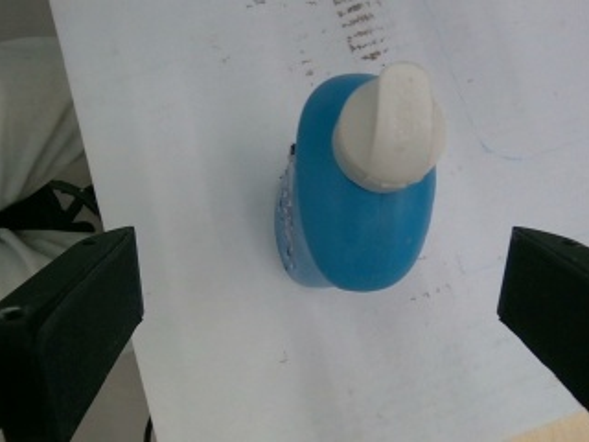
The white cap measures 0.033 m across.
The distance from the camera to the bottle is 0.124 m.
